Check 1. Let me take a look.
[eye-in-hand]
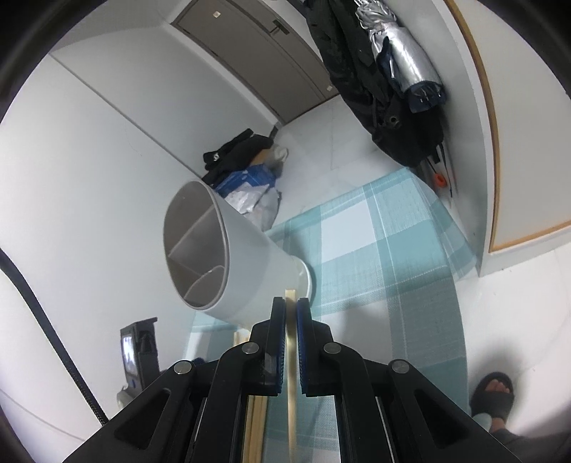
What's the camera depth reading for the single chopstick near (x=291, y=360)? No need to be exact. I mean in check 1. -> Roughly 11 cm.
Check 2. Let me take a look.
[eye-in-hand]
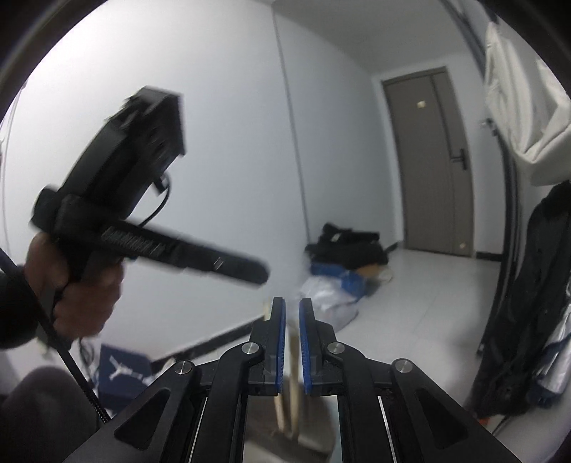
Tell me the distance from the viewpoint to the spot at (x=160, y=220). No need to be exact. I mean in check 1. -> The camera is 107 cm from the spot at (x=160, y=220).
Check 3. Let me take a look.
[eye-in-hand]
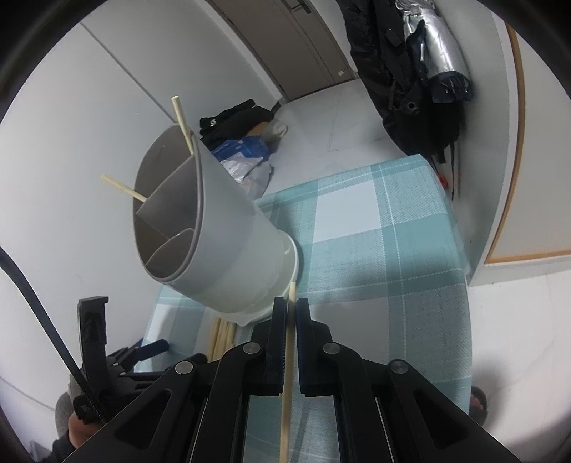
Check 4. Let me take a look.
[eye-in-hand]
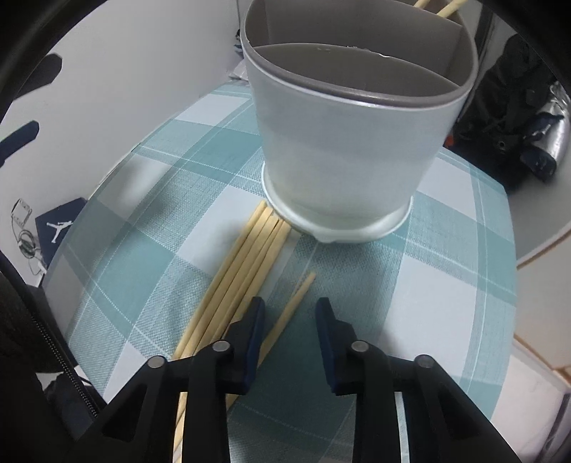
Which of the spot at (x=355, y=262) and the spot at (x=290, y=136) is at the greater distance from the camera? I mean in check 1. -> The spot at (x=290, y=136) sits farther back.
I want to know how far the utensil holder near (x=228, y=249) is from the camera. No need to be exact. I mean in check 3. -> I'd say 15 cm.
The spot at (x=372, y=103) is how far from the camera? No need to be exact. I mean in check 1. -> Estimated at 33 cm.
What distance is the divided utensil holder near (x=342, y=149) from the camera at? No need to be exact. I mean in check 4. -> Estimated at 8 cm.
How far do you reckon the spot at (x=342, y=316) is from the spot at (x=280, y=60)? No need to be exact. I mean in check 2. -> Approximately 175 cm.
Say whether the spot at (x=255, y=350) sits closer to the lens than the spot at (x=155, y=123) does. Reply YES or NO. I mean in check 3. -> YES
